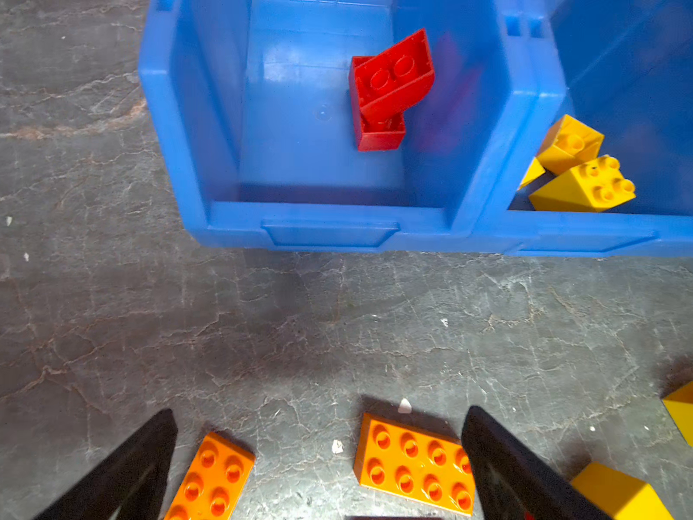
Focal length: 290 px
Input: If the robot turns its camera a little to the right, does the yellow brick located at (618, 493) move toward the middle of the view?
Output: yes
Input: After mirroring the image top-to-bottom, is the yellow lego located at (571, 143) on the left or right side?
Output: right
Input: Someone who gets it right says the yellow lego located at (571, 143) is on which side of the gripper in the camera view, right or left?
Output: right
